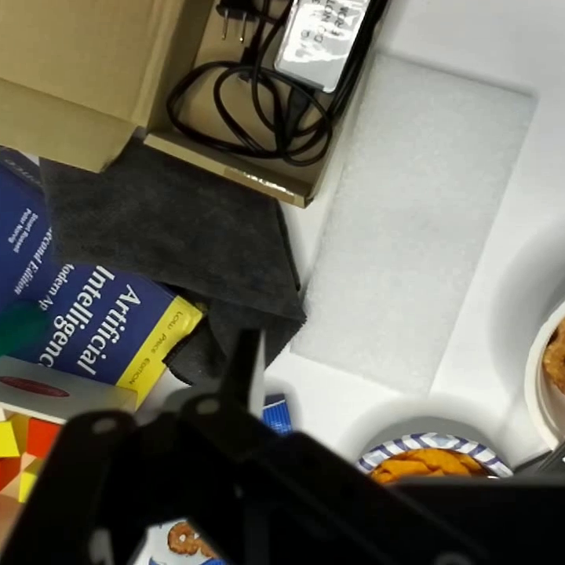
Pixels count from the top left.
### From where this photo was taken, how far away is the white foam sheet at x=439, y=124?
approx. 40.2 cm

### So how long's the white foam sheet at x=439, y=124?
approx. 23.1 cm

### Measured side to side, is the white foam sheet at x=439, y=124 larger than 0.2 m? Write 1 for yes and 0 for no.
0

